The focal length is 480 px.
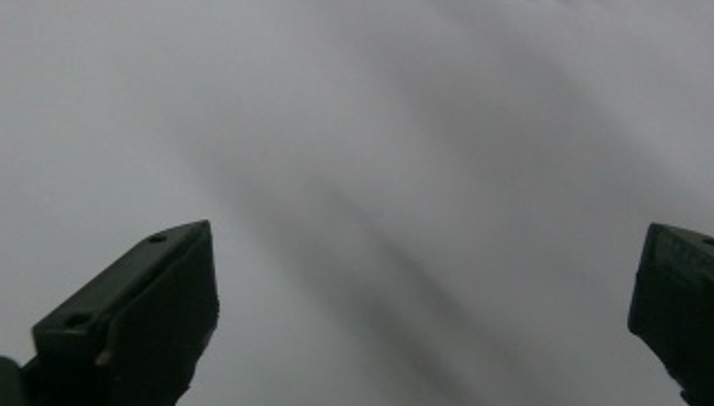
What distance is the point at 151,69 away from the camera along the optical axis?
0.163 metres

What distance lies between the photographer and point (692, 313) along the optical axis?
0.074 meters

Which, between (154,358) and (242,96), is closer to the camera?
(154,358)

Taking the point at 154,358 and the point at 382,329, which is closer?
the point at 154,358

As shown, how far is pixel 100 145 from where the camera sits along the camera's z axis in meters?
0.163

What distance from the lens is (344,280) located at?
6.12 inches

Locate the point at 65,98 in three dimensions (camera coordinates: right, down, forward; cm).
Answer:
(-9.7, -3.5, 16.4)

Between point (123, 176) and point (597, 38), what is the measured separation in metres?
0.162

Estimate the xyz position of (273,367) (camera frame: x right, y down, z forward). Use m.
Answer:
(-0.027, 0.053, 0.155)

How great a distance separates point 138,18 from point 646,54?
0.168 meters

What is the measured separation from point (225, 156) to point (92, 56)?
0.184 ft

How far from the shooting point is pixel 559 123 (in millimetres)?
155

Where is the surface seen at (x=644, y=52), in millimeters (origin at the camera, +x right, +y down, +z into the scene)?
(94, -49, 155)

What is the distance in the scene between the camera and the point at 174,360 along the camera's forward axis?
7.4 centimetres

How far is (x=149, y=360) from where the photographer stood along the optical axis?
0.067 meters

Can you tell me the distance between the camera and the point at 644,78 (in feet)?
0.507

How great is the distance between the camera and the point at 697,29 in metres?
0.155

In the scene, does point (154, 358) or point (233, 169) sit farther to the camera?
point (233, 169)

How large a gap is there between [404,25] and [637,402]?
0.143 metres

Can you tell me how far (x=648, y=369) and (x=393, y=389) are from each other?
0.269 ft
